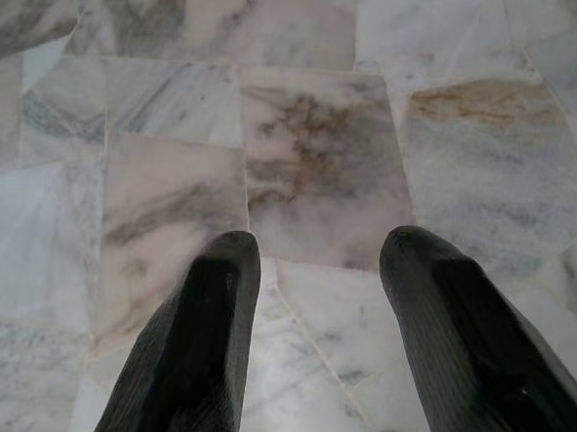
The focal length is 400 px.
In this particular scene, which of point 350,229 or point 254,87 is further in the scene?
point 254,87

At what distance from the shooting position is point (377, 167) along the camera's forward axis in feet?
2.555

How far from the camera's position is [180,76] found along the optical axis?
915 mm

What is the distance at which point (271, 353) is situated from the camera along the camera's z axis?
697mm

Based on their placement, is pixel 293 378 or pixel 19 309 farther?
pixel 19 309

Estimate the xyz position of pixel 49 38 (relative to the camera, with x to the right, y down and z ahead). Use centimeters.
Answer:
(-60.7, -45.1, 101.4)

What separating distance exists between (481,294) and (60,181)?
3.232ft

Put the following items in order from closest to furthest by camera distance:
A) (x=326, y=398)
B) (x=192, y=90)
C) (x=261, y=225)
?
1. (x=326, y=398)
2. (x=261, y=225)
3. (x=192, y=90)

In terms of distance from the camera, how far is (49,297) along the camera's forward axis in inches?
31.81

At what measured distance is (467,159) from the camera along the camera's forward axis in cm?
76.1

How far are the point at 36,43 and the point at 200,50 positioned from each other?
1.465 ft

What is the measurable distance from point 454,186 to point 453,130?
0.123 metres

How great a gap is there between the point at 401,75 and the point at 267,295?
53.4 cm

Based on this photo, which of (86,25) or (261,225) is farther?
(86,25)

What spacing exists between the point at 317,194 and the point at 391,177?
14.8 centimetres

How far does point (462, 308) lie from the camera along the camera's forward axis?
0.210ft

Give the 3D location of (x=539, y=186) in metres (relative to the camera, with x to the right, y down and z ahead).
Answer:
(0.464, -0.055, 0.728)

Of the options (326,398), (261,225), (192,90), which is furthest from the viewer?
(192,90)

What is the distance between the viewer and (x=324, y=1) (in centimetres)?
91.4

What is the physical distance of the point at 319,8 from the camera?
0.911m

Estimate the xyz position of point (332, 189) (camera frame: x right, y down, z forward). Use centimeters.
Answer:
(8.6, -5.0, 77.7)

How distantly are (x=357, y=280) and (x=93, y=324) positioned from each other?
513mm

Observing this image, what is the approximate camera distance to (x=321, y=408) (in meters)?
0.658
